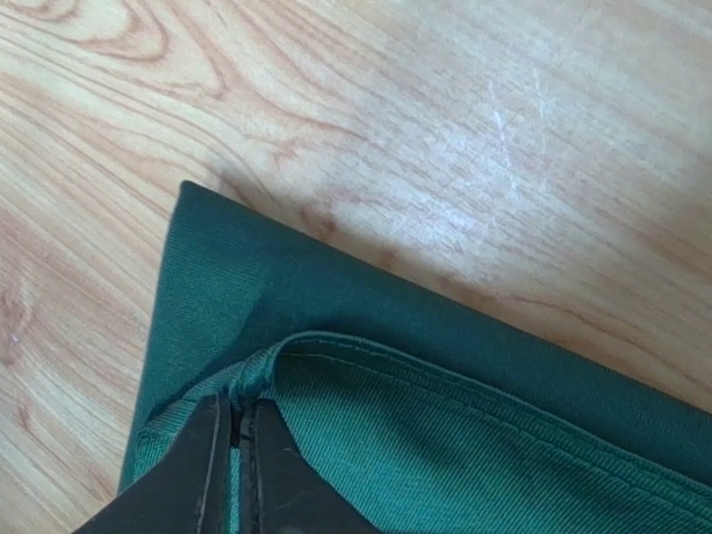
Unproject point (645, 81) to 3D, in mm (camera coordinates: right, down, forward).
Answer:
(45, -29, 131)

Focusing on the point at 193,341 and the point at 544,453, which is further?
the point at 193,341

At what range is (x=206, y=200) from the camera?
0.168m

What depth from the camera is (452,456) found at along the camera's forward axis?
0.155m

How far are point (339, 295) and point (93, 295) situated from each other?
0.078 m

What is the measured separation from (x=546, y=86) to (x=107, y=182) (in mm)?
106

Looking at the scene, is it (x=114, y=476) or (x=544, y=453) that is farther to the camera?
(x=114, y=476)

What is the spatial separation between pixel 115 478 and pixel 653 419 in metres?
0.144

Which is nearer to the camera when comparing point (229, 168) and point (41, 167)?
point (229, 168)

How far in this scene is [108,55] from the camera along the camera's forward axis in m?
0.176

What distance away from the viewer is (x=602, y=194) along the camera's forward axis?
0.452 feet

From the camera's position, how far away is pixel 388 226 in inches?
6.11

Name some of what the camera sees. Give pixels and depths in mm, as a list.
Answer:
- hem (530, 431): 148 mm

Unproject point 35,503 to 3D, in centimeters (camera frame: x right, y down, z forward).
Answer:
(-10.5, 7.8, 22.9)

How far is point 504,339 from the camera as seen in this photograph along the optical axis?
14.7 centimetres

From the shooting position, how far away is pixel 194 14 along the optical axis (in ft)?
0.536

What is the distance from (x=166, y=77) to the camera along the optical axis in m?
0.170

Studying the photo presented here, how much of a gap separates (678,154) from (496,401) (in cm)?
5.3
